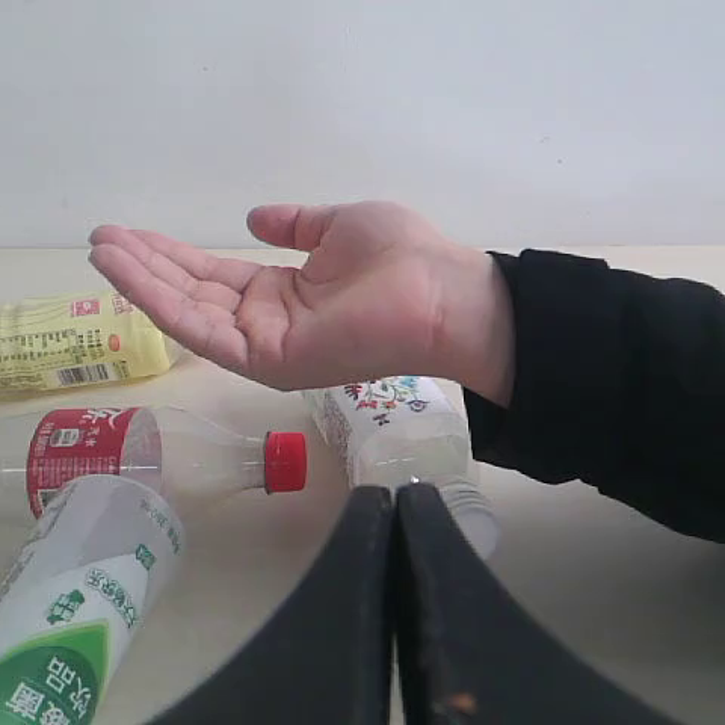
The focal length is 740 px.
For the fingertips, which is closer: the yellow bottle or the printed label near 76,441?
The printed label

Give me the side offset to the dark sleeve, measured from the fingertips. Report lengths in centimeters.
Right: 10.7 cm

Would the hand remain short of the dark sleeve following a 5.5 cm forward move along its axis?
Yep

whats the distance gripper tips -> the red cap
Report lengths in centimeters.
24.7 cm

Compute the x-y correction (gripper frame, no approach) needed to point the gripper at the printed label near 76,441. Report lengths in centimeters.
Left: 14.3 cm / down: 9.6 cm

